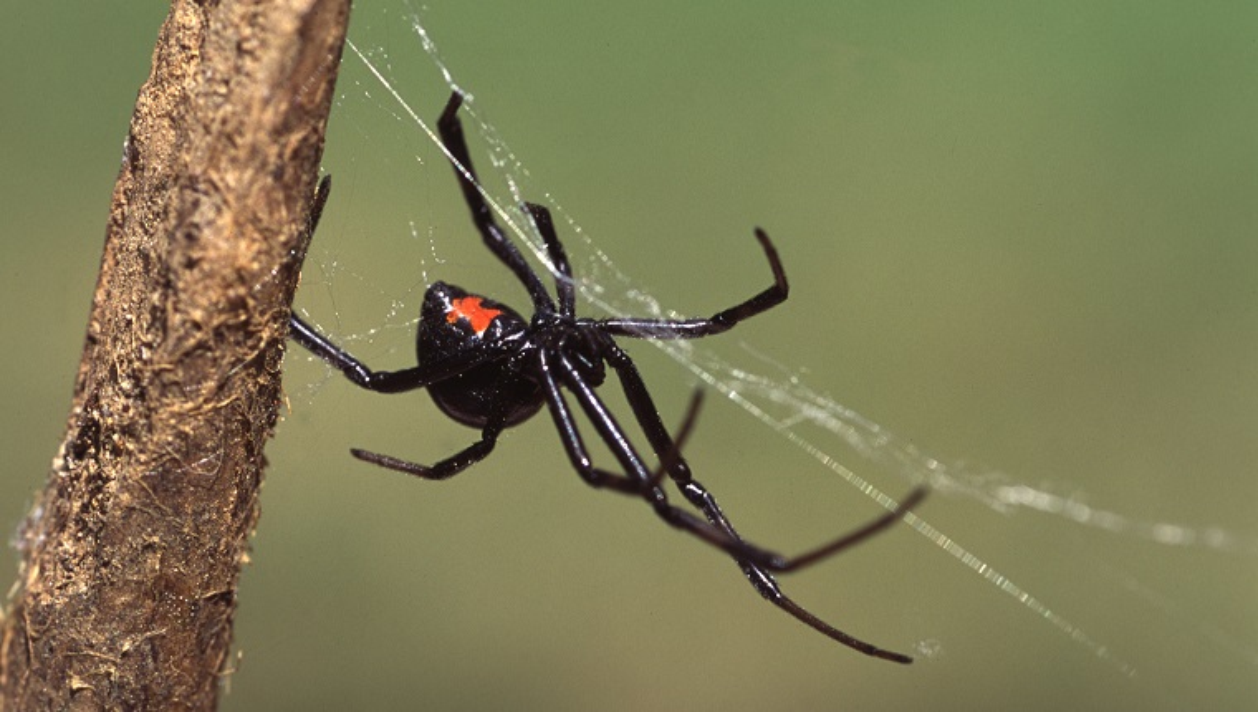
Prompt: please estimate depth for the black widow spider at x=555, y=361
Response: 8.5 centimeters

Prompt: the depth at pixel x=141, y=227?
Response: 6.8 centimeters

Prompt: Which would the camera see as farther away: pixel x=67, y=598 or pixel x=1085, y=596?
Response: pixel x=1085, y=596

